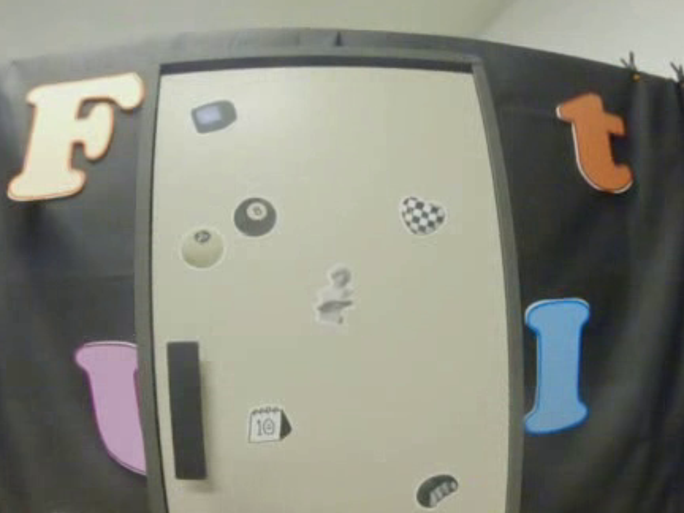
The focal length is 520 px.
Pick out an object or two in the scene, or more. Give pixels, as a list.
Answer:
- cabinet [333, 363]
- dark vertical handle [187, 410]

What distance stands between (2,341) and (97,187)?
1.119ft

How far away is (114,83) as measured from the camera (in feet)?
2.723

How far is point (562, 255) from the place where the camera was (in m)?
0.845

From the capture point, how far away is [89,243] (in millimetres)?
784

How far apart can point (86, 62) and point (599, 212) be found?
0.990m

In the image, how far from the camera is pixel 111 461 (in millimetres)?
715

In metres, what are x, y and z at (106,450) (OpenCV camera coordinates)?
(-0.383, 0.347, 0.721)

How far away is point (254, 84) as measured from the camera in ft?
1.393

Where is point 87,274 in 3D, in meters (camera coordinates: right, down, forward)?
(-0.411, 0.021, 0.775)

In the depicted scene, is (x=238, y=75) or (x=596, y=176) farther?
(x=596, y=176)

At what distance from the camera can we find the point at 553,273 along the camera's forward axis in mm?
838

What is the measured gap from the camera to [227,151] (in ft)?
1.364

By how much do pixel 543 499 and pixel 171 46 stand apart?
44.94 inches

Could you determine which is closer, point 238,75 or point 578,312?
point 238,75

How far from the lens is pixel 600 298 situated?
2.759 ft

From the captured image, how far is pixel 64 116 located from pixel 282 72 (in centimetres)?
59.9
